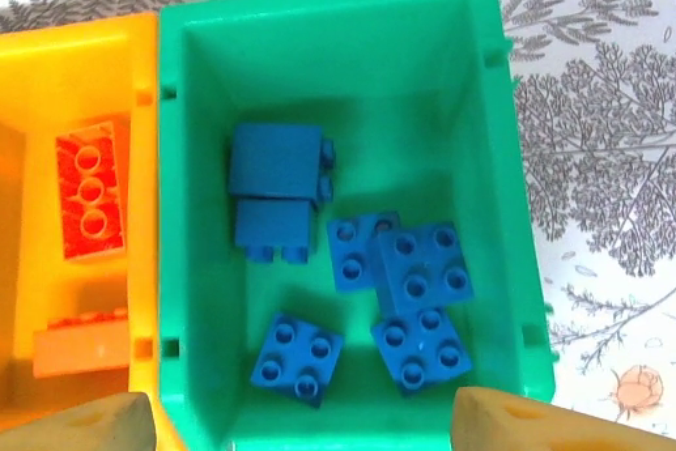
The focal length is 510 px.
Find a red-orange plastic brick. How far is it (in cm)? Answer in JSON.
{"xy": [93, 205], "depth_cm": 23.9}
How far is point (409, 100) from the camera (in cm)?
24.4
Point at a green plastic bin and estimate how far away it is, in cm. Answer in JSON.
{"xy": [392, 63], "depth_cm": 21.4}
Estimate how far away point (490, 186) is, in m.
0.16
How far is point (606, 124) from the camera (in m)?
0.23
